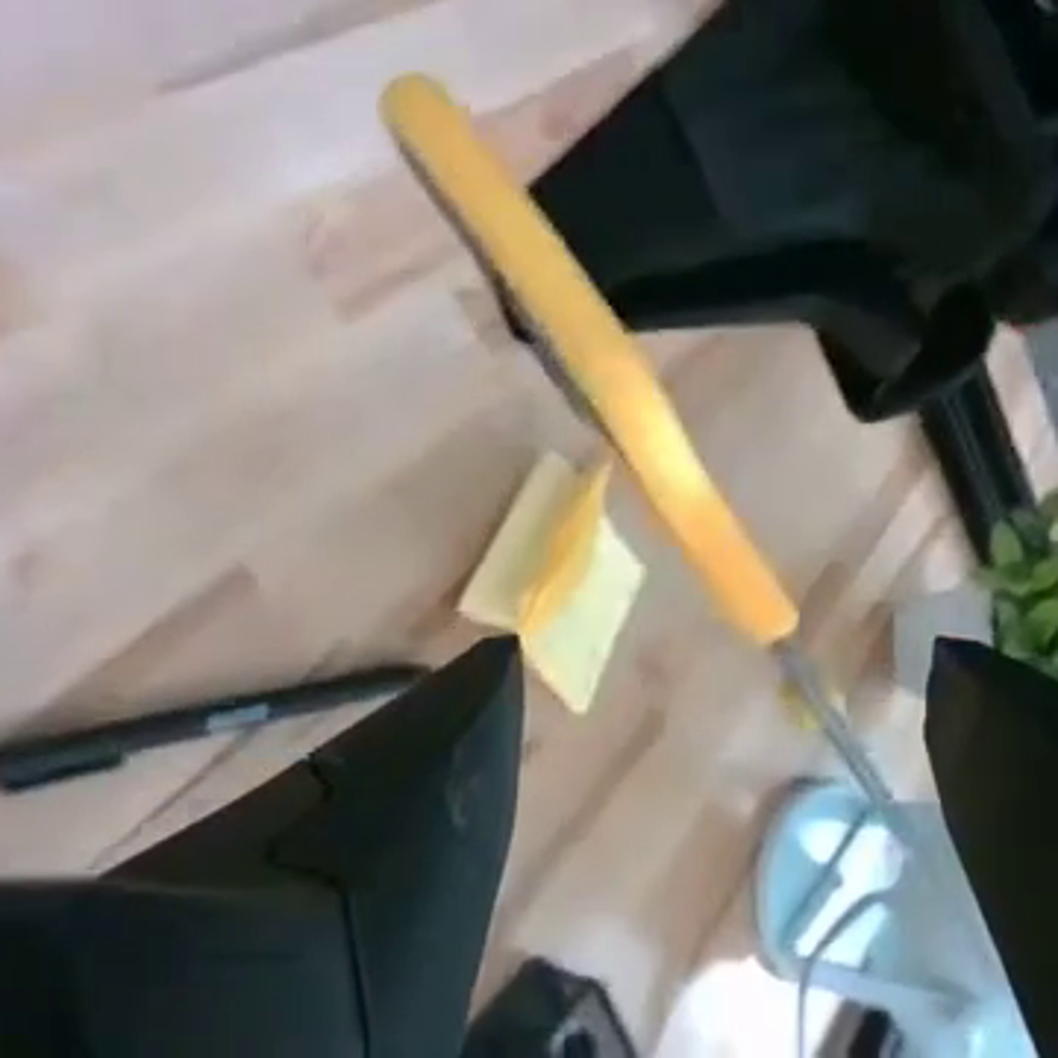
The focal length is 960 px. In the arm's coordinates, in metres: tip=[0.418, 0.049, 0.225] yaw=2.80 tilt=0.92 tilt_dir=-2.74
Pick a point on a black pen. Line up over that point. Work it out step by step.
Black pen: at (42, 759)
Where the gripper would land: (126, 699)
Offset right in the picture: about -0.021 m
Offset up in the picture: about -0.017 m
Picture right, in the arm's axes = (cos(yaw), sin(yaw)) = (cos(2.80), sin(2.80)) = (-0.942, 0.335)
Picture up, in the arm's axes = (-sin(yaw), cos(yaw)) = (-0.335, -0.942)
Move = offset right * picture right + offset up * picture up = -0.021 * (-0.942, 0.335) + (-0.017) * (-0.335, -0.942) = (0.025, 0.009) m
Goal = tip + move = (0.418, 0.049) + (0.025, 0.009) = (0.443, 0.058) m
Distance to move = sqrt(0.025^2 + 0.009^2) = 0.027 m
Lined up before the move (within 0.02 m)? 0.027 >= 0.02, so no
